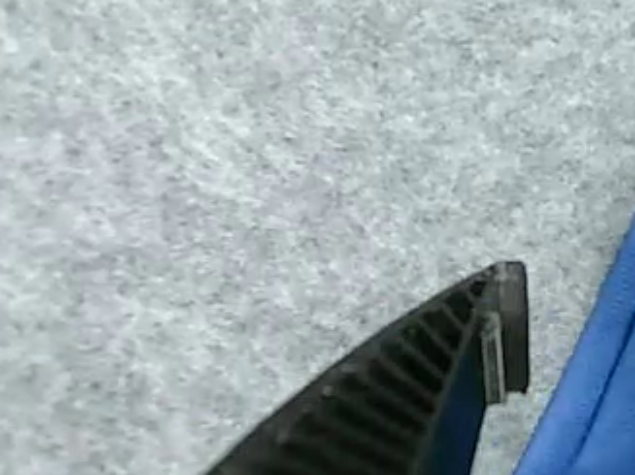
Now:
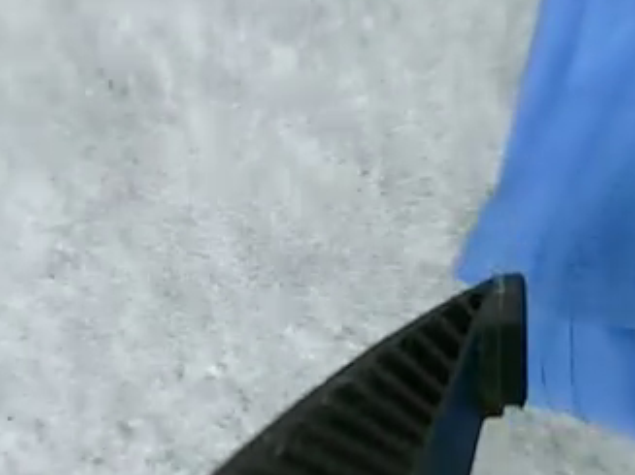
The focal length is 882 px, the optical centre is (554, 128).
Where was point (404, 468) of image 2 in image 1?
on the gripper
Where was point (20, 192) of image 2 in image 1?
out of view
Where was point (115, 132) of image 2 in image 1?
[58, 471]
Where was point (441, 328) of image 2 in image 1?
on the gripper
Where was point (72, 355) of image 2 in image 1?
out of view
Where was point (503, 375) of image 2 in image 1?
on the gripper
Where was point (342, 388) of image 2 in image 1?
on the gripper
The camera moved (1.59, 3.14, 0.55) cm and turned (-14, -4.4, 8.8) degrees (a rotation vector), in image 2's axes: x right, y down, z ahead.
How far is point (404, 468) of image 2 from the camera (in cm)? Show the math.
Match in image 1: it moves with the camera, so can't triangulate
Depth by eye ≈ 8.9 cm
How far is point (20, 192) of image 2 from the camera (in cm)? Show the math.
Match in image 1: out of view, so can't triangulate
Depth by eye ≈ 17.4 cm
